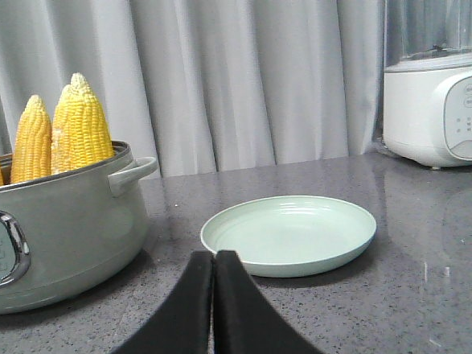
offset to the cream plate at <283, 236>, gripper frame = right: 8.8 centimeters, down: 16.7 centimeters and forward: 32.6 centimeters
